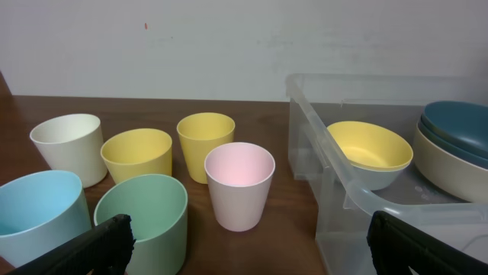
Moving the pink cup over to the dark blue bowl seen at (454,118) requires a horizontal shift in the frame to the right.
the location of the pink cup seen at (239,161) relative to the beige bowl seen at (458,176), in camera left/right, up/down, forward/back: 27.3 cm left, 2.0 cm up and 0.2 cm back
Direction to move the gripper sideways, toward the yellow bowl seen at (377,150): right.
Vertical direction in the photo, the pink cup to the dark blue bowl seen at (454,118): up.
